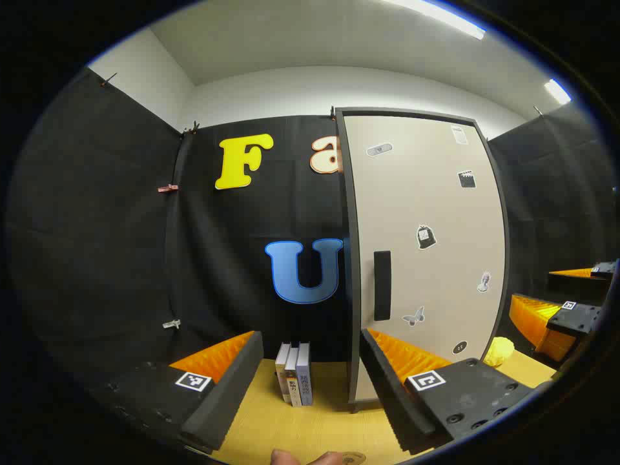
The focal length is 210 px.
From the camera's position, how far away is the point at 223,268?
0.829 meters

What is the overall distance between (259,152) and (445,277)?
94.5cm

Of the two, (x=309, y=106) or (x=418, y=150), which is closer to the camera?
(x=418, y=150)

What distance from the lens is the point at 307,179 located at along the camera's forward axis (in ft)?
2.963

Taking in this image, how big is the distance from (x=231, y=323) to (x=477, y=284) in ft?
3.081

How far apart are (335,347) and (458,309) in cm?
64.1

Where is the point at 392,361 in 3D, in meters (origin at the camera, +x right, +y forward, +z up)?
(0.046, 0.088, -0.082)

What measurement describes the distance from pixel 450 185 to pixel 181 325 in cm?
117.0

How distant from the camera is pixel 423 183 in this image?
35.6 cm

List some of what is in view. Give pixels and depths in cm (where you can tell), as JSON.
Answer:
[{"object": "tall beige cabinet", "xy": [434, 212], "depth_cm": 34.7}, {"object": "black vertical handle", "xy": [383, 285], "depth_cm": 33.6}, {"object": "small round disc", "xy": [352, 458]}]

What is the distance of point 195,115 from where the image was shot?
98.1 cm

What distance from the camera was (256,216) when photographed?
34.17 inches

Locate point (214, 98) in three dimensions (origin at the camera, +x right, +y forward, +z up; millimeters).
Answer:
(-647, 1005, 1034)

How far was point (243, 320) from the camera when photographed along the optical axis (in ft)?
2.658

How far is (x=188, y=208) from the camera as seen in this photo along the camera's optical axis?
2.776 feet

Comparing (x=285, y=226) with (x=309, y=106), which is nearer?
(x=285, y=226)

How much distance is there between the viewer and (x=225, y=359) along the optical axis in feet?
0.308

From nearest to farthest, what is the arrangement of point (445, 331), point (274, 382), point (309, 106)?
point (445, 331)
point (274, 382)
point (309, 106)
